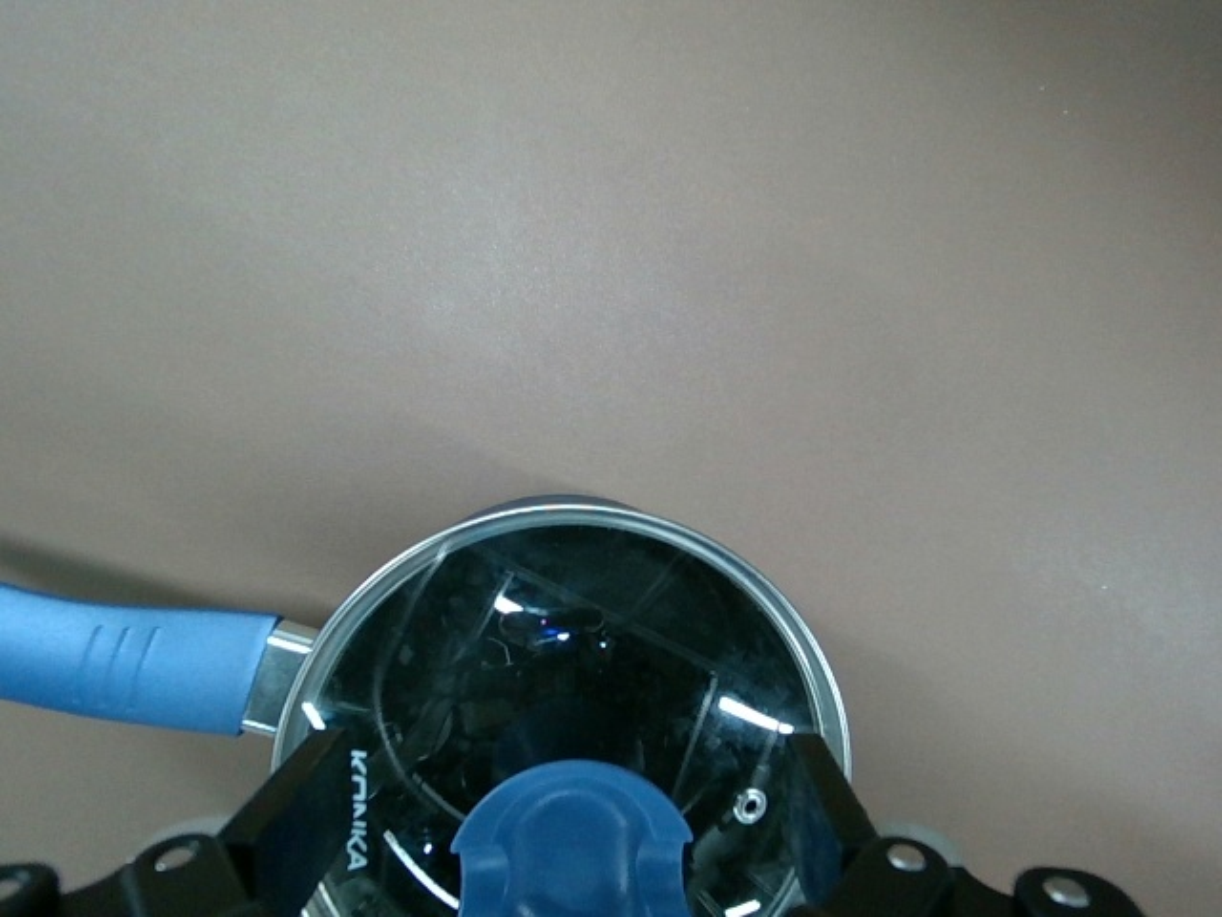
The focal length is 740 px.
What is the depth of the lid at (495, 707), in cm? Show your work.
Physical size ≈ 16.7 cm
Edge pixels: (287, 707), (841, 707)
Size in the image = 841 - 287 = 554 px
Depth = focal length × physical size / size in the image = 740 × 16.7 / 554 = 22.3 cm
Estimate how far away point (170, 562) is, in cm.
28.8
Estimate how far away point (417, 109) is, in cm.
28.4
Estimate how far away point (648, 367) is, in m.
0.298
